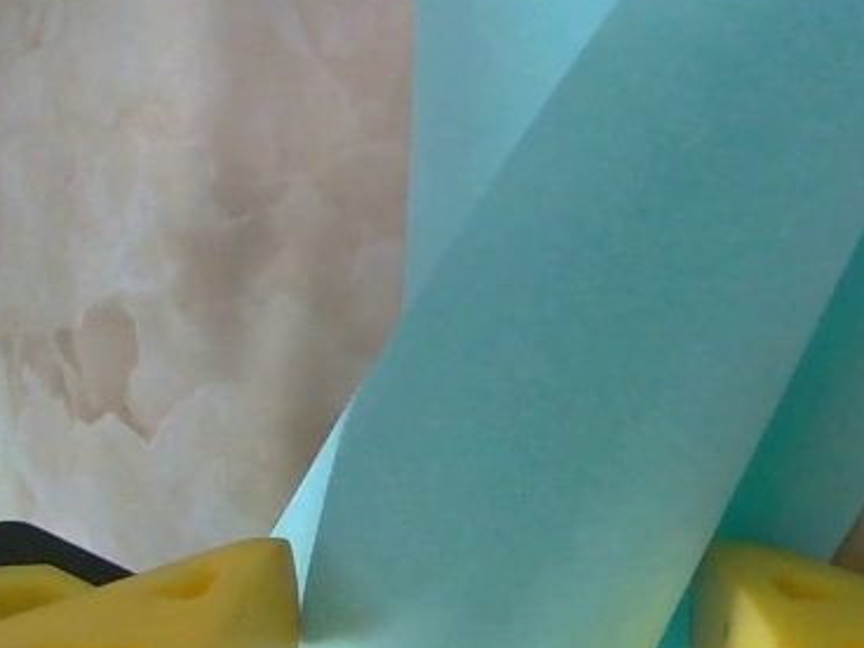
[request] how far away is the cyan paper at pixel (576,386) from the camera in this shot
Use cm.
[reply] It's about 8.3 cm away.
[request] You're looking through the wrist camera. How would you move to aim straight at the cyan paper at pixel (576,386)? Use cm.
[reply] 0.7 cm right and 2.5 cm up to line up with the cyan paper at pixel (576,386).
